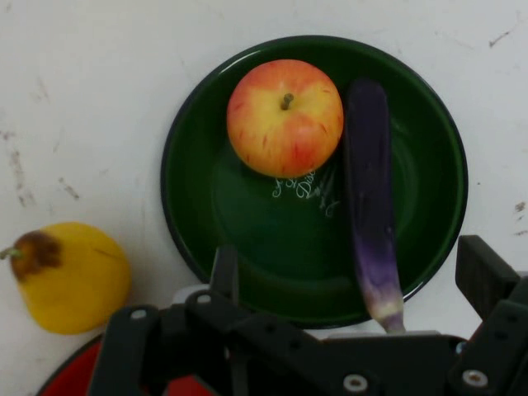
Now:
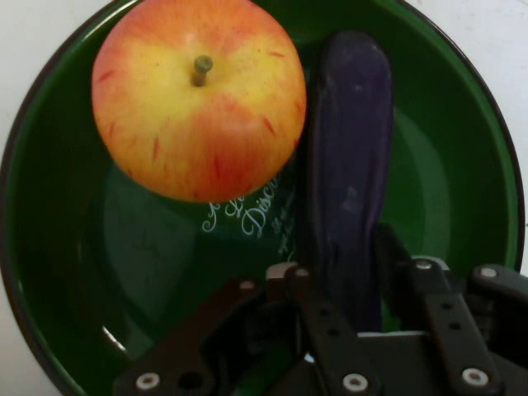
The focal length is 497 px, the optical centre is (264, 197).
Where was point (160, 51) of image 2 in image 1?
[266, 92]
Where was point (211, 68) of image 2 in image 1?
[293, 99]
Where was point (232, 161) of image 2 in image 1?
[304, 147]
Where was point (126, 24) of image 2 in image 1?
[247, 80]
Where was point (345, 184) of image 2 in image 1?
[367, 162]
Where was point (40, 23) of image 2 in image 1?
[181, 83]
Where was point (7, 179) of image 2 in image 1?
[174, 168]
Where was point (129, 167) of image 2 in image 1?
[249, 154]
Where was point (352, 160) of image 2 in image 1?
[370, 149]
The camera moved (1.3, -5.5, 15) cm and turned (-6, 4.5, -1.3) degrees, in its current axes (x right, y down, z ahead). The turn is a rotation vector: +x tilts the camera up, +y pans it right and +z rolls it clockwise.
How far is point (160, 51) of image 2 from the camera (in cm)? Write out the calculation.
Same point in image 1: (266, 92)
Lens distortion: small
Without the rotation = (266, 92) rotated by (6, -4.5, 1.3) degrees = (229, 35)
Parallax in x = 229 - 160 = 69 px
Pixels from centre = 229 - 264 = -35 px
Depth = (focal length · move right - pixels from centre · move ahead) / parallax = (497 · 1.3 - (-35) · 15) / 69 = (646.1 - (-525)) / 69 = 1171.1 / 69 = 17.0 cm
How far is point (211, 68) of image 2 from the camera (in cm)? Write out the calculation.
Same point in image 1: (293, 99)
Lens distortion: small
Without the rotation = (293, 99) rotated by (6, -4.5, 1.3) degrees = (257, 44)
Parallax in x = 257 - 211 = 46 px
Pixels from centre = 257 - 264 = -7 px
Depth = (focal length · move right - pixels from centre · move ahead) / parallax = (497 · 1.3 - (-7) · 15) / 46 = (646.1 - (-105)) / 46 = 751.1 / 46 = 16.3 cm
